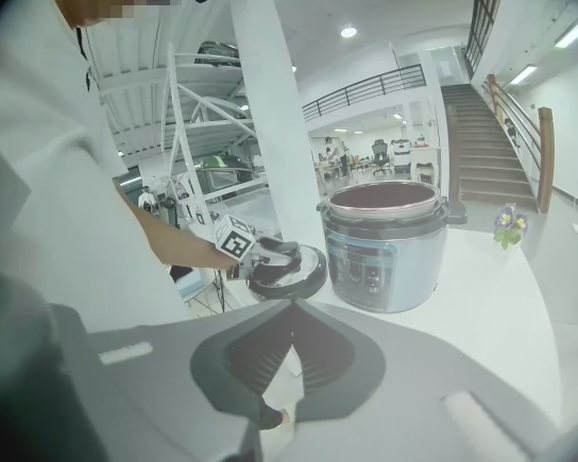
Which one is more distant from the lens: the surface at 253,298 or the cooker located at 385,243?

The surface at 253,298.

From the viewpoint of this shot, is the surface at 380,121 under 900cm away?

Yes.

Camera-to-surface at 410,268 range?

About 19.8cm.

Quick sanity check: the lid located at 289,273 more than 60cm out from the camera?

No.

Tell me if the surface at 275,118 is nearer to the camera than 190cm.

Yes.

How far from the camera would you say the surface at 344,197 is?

About 33.9cm.

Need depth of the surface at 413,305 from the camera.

About 23.1cm.

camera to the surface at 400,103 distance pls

About 379.3cm.

